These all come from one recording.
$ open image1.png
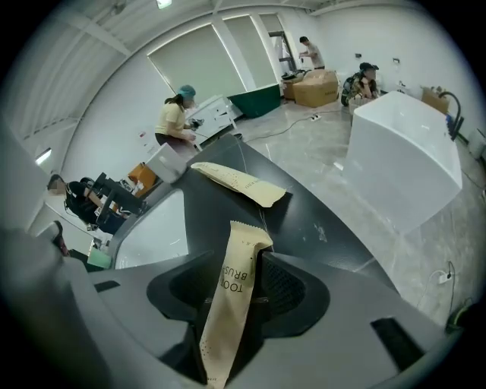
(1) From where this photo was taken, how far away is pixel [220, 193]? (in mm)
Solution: That's 197 mm.
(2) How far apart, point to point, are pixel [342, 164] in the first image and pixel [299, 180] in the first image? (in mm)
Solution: The distance is about 496 mm.
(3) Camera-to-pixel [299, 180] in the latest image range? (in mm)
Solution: That's 1020 mm.
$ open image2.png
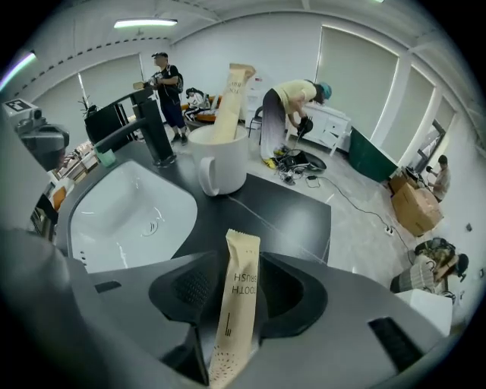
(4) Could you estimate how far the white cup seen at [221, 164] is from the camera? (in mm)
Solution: 137 mm or so.
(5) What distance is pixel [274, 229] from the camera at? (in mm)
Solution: Roughly 157 mm from the viewpoint.
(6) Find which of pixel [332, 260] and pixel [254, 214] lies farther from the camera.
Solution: Pixel [332, 260], by depth.
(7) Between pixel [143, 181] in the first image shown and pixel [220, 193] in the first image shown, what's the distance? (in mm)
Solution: About 3008 mm, straight-line.
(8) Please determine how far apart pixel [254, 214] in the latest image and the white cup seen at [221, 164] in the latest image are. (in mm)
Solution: Somewhere around 88 mm.
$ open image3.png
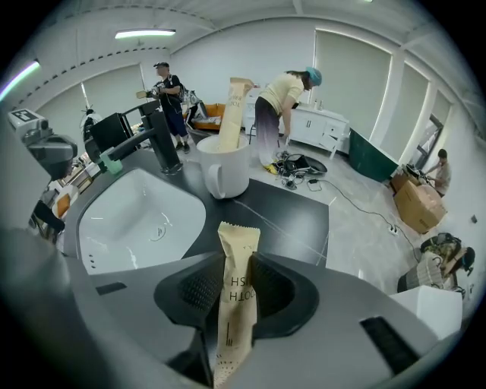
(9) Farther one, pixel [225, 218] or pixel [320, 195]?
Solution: Pixel [320, 195] is further.
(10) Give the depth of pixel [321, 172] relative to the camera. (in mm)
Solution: Close to 1414 mm.
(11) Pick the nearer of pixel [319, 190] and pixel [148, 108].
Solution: The closer one is pixel [148, 108].
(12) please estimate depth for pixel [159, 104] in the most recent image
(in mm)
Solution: Looks like 186 mm.
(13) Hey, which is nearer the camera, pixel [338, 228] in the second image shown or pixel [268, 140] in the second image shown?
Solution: Should be pixel [338, 228] in the second image shown.
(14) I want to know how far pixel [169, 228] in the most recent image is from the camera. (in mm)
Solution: 190 mm or so.
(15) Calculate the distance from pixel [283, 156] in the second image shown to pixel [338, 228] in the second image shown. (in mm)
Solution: Somewhere around 1094 mm.
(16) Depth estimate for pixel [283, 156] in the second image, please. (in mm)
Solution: Around 1465 mm.
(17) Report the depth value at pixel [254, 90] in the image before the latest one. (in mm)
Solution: That's 1845 mm.
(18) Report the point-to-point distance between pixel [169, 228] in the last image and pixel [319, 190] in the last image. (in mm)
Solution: About 1580 mm, straight-line.
